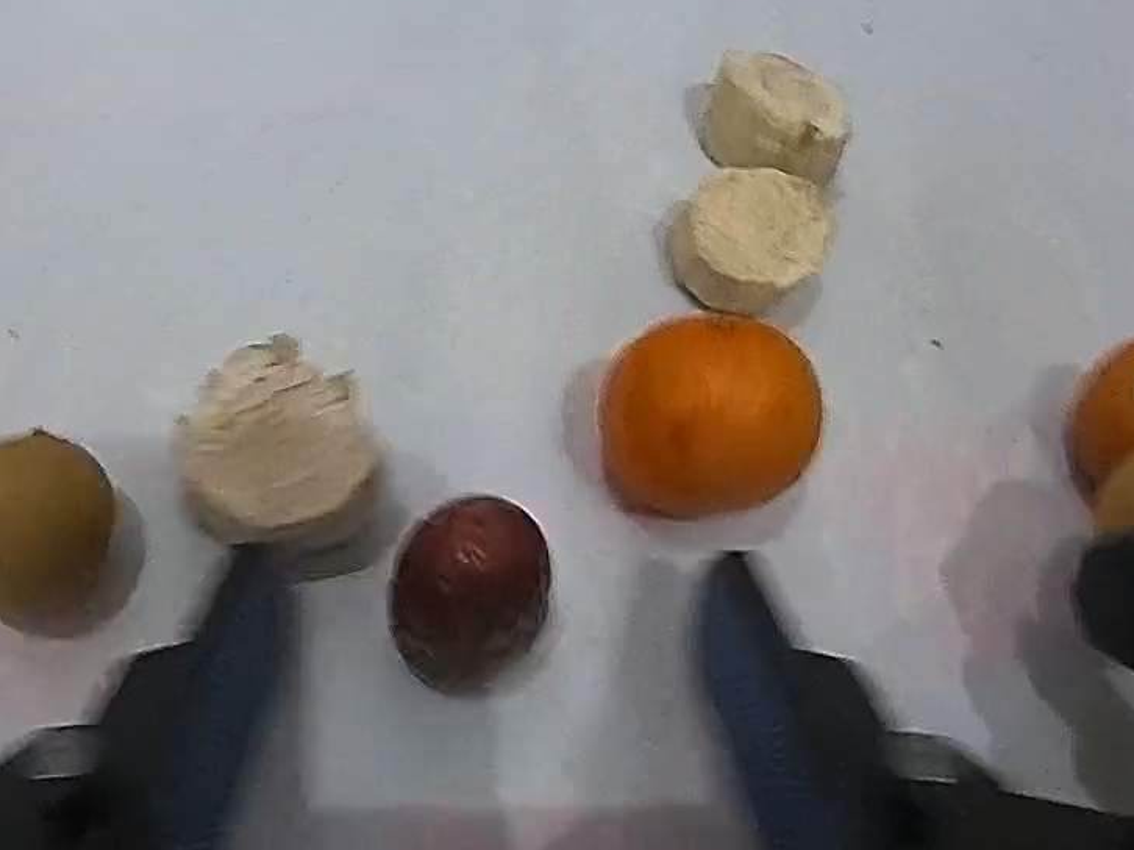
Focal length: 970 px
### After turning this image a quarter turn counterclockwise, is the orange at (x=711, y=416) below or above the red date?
Above

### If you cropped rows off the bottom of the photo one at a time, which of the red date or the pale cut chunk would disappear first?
The red date

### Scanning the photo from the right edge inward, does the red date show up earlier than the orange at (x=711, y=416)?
No

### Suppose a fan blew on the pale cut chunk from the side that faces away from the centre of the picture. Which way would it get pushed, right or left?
Right

